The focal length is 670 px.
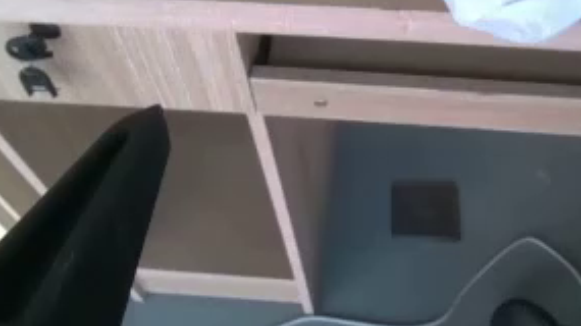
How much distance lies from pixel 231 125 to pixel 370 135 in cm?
26.5

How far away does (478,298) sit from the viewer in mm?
1055

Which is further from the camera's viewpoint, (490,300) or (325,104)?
(490,300)

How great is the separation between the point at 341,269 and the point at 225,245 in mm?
205

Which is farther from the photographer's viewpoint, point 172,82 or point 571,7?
point 172,82

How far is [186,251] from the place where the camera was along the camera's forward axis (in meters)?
1.02

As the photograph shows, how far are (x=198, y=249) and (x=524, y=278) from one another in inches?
20.40

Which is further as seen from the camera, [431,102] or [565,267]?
[565,267]

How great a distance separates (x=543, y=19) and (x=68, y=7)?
318mm

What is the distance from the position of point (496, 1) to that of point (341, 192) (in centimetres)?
81.6

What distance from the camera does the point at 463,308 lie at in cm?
105.0

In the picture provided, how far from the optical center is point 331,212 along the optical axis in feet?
3.81

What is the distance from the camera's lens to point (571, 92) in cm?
51.5

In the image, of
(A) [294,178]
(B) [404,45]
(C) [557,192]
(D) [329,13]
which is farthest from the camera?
(C) [557,192]

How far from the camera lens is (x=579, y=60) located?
0.51 metres

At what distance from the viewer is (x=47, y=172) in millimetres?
811

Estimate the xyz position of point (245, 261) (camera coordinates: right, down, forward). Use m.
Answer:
(-0.064, 0.145, 1.005)

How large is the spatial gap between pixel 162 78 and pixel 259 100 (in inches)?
3.20

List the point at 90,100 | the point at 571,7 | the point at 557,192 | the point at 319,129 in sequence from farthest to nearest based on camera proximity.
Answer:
the point at 557,192 → the point at 319,129 → the point at 90,100 → the point at 571,7

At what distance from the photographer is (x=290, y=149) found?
77.0 cm

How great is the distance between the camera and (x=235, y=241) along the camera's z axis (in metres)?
1.02

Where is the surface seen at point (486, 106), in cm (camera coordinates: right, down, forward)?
(15.9, -4.5, 53.6)

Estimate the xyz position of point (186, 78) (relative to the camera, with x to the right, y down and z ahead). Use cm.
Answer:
(-8.4, -6.9, 56.0)
